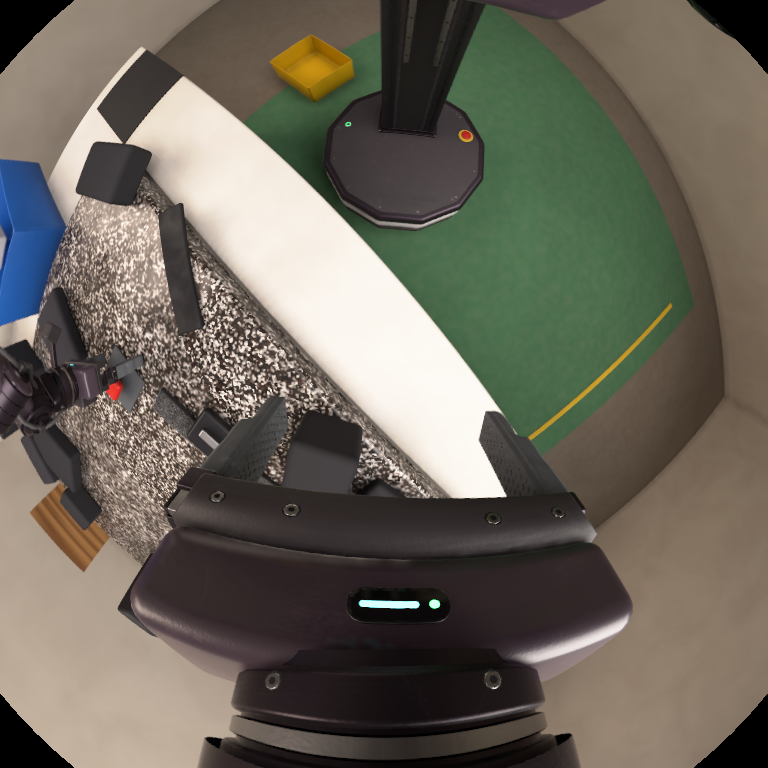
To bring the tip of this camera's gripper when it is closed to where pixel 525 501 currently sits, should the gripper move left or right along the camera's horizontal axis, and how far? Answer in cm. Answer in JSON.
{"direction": "right", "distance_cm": 3.9}

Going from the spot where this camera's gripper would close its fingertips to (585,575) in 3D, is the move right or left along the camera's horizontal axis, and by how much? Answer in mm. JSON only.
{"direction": "right", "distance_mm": 44}

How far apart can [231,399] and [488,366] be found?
1078 mm

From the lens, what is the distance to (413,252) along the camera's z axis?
42.31 inches

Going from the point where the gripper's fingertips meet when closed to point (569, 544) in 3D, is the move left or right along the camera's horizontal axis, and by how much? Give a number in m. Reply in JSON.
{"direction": "right", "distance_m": 0.047}

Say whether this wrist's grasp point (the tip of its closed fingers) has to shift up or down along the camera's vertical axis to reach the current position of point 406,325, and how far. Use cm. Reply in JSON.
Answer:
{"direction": "up", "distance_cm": 10.7}

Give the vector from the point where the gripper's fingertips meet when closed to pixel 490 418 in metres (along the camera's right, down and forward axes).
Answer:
(0.056, -0.002, -0.011)

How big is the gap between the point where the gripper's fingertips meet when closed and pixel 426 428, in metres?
0.348

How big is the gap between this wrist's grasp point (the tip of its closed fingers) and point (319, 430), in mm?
239

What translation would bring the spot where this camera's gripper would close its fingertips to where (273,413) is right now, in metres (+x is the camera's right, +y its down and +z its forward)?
(-0.055, -0.006, -0.024)

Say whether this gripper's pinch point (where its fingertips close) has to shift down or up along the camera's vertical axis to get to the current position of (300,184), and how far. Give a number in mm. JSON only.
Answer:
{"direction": "up", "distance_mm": 313}

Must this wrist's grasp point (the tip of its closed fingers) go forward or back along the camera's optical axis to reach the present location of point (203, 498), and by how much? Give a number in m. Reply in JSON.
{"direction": "back", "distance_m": 0.099}

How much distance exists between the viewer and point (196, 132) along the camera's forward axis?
0.995ft

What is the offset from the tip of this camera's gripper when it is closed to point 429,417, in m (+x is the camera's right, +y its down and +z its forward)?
(0.075, 0.036, 0.328)

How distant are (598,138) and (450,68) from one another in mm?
1155

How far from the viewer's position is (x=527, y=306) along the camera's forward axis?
114.5 centimetres

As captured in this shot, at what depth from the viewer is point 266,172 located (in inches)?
13.61

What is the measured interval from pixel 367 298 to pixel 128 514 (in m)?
0.856

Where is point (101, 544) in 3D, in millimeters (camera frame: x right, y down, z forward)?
(-1036, 589, 617)

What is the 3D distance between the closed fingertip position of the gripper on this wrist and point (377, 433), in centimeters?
33.5
